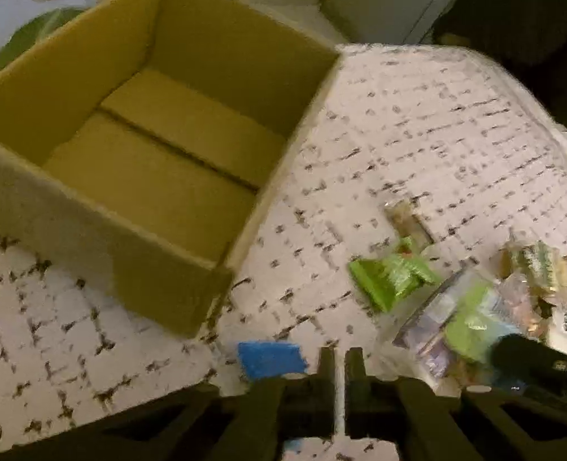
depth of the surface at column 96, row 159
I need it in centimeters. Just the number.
27.6
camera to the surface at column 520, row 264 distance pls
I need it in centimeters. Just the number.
32.7
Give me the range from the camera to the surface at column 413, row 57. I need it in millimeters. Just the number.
522
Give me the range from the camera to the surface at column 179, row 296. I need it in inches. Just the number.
7.3
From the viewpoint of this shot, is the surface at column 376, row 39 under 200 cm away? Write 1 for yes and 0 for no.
1
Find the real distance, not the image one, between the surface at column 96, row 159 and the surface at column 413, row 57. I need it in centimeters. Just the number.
43.4
